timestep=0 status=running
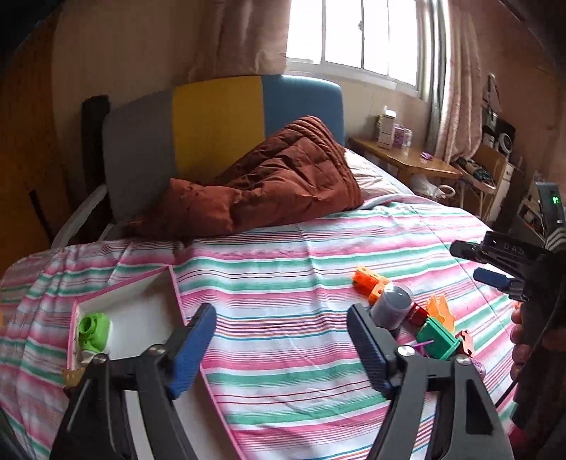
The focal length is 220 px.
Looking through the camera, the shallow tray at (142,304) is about 260 millimetres away.
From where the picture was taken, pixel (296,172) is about 477 millimetres away.
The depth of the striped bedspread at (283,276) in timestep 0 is 324 millimetres.
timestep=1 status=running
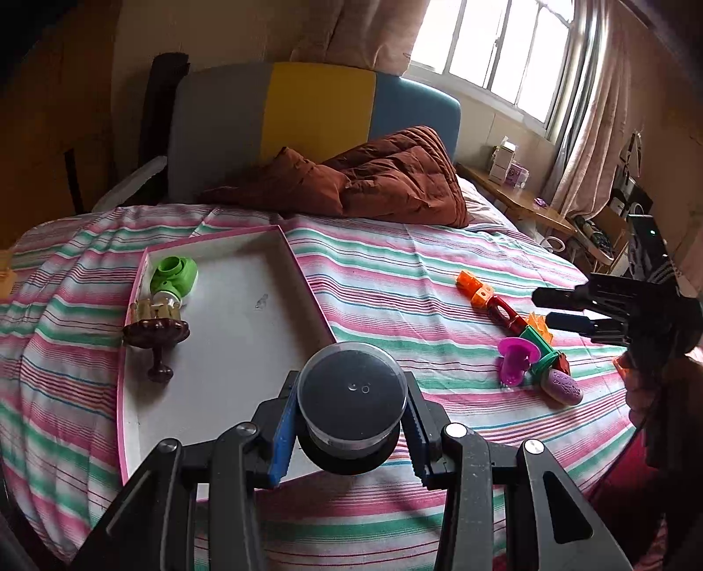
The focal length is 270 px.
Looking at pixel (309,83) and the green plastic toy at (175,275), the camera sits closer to the green plastic toy at (175,275).
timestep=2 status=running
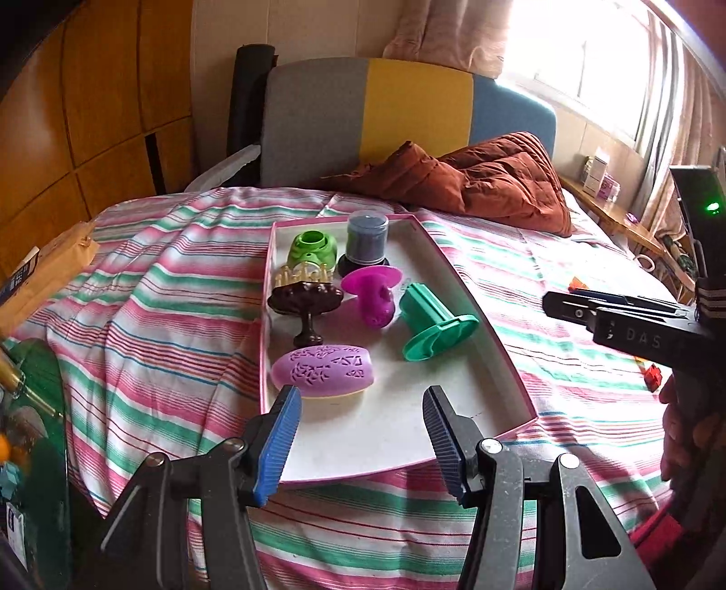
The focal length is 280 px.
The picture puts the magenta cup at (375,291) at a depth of 240 millimetres.
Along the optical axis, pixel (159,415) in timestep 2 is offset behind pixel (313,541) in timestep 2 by 46 millimetres.
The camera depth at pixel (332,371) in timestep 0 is 209 millimetres.
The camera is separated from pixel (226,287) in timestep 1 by 285 millimetres.
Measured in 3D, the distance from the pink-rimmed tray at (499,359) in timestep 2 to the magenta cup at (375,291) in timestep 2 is 123 millimetres.
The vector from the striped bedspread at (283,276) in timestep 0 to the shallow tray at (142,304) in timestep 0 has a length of 218 millimetres.
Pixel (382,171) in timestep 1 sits 523 millimetres from the camera.
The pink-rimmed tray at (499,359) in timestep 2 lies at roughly 212 millimetres from the camera.
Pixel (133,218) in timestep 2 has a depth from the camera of 437 millimetres.
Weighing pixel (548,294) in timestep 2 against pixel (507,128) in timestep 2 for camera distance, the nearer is pixel (548,294) in timestep 2.
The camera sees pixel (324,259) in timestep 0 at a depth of 356 millimetres.
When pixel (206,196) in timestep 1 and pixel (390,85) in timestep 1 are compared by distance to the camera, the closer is pixel (206,196) in timestep 1.
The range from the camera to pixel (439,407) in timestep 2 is 99 millimetres.
